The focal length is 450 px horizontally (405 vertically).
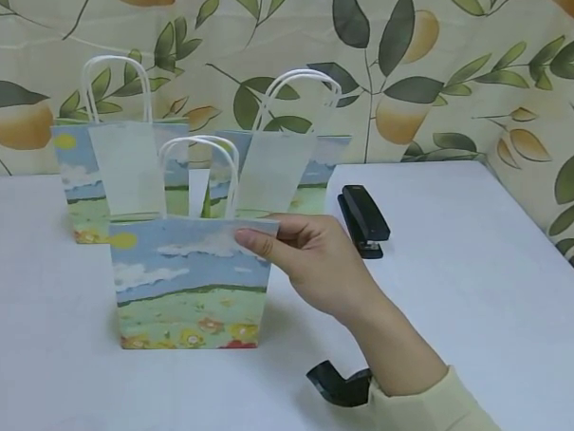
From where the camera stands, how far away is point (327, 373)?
0.445 metres

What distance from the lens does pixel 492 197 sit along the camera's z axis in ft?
2.533

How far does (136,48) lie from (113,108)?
0.106m

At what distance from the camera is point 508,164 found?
2.516 feet

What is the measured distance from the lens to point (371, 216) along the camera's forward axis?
0.637m

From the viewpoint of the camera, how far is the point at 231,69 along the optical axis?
0.574 m

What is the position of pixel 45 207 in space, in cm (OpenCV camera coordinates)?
(-34.5, -1.1, 60.4)

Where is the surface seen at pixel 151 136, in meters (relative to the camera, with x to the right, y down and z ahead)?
(-0.144, -0.094, 0.468)

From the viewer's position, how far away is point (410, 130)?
2.392 ft

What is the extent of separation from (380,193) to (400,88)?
0.579 ft

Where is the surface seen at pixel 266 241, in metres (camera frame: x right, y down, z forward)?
(-0.019, 0.024, 0.400)

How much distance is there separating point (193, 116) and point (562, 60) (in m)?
0.474

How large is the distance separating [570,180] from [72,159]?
0.630m

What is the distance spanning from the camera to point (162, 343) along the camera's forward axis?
0.496m

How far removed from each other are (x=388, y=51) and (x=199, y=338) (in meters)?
0.459

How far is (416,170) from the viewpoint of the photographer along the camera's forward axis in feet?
2.598

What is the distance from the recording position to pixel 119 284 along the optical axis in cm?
42.1
